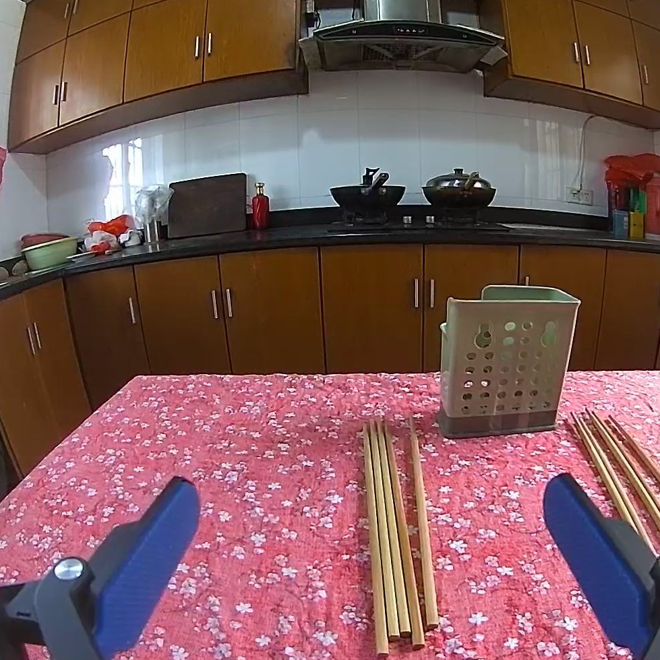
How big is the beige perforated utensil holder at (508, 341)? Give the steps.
True span ≈ 15.3 cm
Edge pixels: (505, 433), (511, 286)
Apparent span = √((511 - 505)² + (433 - 286)²) = 147 px
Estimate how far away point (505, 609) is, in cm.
21.2
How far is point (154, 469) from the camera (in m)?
0.35
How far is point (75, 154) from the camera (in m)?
1.66
